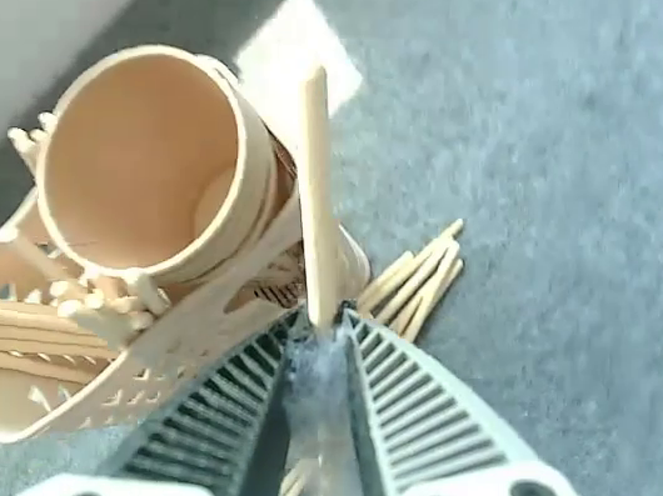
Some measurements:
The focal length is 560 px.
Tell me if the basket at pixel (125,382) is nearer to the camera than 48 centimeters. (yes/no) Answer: yes
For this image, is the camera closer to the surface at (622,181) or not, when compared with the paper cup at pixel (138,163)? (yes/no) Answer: no
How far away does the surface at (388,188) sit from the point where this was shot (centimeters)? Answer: 35.6
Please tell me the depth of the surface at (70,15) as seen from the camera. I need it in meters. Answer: 0.408
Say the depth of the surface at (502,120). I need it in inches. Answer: 13.7
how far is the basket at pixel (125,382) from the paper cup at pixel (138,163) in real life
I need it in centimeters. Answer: 8.2
